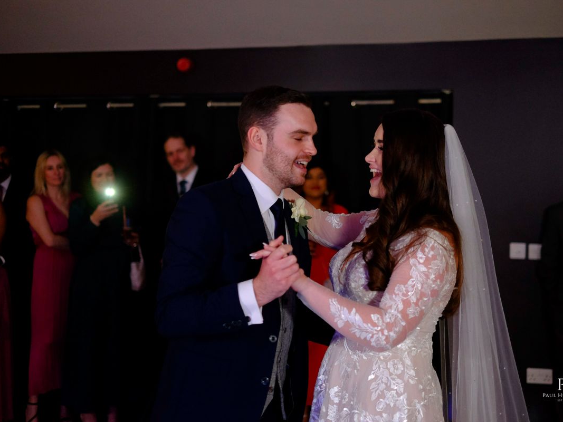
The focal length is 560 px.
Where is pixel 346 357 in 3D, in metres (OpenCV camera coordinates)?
(0.24, 0.55, 2.07)

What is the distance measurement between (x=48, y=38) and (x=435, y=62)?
11.1 ft

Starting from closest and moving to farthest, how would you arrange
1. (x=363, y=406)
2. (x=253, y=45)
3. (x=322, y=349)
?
(x=363, y=406), (x=322, y=349), (x=253, y=45)

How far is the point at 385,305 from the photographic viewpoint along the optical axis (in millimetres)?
1804

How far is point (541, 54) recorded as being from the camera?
15.2 feet

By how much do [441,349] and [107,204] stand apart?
10.3ft

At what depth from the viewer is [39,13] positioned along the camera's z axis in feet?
15.0

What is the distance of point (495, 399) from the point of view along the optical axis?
2.11 m

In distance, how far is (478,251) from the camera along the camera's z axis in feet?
6.97

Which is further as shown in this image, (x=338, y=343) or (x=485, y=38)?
(x=485, y=38)

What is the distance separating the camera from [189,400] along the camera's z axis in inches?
72.0

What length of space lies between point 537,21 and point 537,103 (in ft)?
2.22

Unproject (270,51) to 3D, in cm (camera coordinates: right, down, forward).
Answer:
(-10, -141, 490)

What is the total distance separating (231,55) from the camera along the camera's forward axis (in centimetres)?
495

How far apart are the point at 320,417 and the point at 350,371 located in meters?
0.21

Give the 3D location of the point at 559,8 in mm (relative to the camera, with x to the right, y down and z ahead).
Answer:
(2112, -1544, 4186)

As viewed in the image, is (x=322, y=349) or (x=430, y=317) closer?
(x=430, y=317)

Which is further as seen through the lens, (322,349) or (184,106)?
(184,106)

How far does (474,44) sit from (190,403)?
13.1 ft

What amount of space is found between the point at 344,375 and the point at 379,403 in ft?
0.56

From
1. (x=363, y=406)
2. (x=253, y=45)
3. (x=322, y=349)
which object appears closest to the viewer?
(x=363, y=406)

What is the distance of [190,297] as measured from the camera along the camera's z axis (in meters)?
1.73

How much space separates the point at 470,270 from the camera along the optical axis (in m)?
2.12
